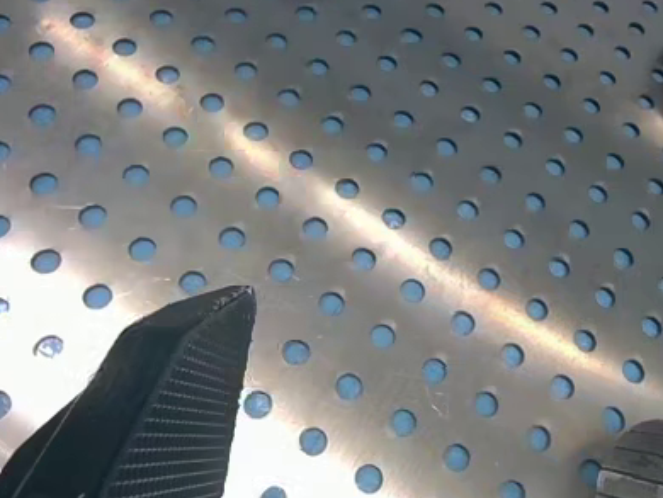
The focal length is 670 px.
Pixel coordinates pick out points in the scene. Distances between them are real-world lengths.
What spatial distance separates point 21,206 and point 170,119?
0.046 m

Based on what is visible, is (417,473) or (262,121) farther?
(262,121)

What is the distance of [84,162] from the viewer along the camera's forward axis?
186mm

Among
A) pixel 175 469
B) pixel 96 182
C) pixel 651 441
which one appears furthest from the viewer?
pixel 96 182

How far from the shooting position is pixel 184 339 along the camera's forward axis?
8.1cm

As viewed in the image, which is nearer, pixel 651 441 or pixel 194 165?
pixel 651 441

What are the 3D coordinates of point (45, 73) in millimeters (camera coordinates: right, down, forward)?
(-81, -50, 197)

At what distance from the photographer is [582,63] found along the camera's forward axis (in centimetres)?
23.4

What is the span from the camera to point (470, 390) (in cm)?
17.3

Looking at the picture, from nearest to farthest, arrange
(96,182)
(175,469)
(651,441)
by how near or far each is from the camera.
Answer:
(175,469), (651,441), (96,182)

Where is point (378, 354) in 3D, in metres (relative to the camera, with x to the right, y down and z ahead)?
(0.012, 0.027, 0.174)

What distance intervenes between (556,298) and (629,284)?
0.026 metres

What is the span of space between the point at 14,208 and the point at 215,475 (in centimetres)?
11.7

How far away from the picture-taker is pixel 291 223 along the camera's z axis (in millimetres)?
187

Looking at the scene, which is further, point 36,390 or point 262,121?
point 262,121

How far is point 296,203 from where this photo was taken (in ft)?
0.624

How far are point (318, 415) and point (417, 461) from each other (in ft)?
0.088

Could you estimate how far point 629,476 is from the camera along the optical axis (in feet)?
0.474

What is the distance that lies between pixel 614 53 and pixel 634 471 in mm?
161

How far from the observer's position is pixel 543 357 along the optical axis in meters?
0.181

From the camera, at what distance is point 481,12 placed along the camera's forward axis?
0.237 m

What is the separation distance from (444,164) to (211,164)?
0.069 metres

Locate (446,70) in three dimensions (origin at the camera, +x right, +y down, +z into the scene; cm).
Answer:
(3.9, -6.0, 22.1)
